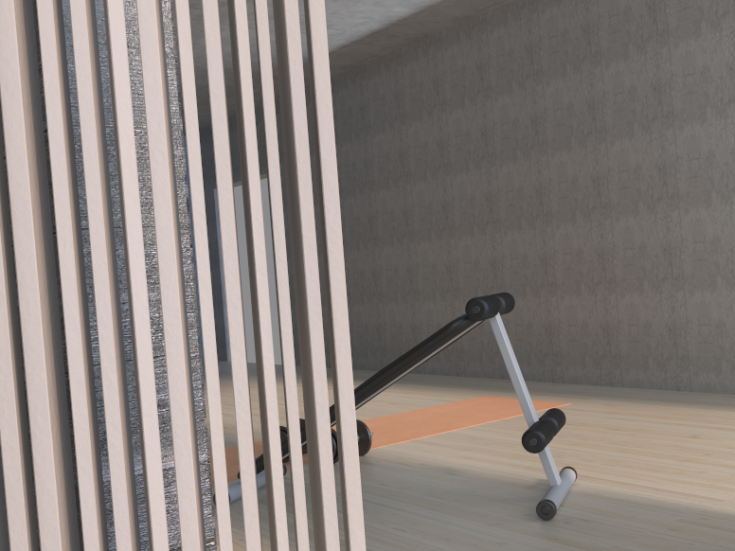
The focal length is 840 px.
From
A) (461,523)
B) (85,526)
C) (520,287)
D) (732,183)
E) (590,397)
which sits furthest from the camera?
(520,287)

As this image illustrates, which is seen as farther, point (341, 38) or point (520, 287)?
point (341, 38)

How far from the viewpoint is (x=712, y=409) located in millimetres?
4506

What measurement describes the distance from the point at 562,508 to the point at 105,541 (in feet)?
7.83

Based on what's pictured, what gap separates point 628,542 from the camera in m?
2.45

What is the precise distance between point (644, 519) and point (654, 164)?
123 inches

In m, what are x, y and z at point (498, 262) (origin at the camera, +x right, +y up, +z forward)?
(1.00, 0.10, 6.38)

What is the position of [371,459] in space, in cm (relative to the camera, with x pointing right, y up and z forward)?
(2, -86, 388)

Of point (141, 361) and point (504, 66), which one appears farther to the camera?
point (504, 66)

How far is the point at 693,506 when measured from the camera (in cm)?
277

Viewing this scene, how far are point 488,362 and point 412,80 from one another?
95.4 inches

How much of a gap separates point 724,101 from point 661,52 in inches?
21.3

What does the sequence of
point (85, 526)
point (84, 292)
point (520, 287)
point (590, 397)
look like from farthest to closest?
point (520, 287)
point (590, 397)
point (84, 292)
point (85, 526)

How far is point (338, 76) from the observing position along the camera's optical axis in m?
7.89

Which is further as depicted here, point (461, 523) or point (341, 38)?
point (341, 38)

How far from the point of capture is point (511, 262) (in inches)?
247

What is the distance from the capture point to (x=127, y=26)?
4.12 feet

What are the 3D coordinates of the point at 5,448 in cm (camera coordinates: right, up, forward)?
(-28, -13, 64)

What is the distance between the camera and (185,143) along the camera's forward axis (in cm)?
1031

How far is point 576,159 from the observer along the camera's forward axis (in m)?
5.75

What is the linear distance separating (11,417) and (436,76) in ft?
21.2

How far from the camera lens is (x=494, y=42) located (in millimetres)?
6301

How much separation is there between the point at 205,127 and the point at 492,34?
15.0 feet
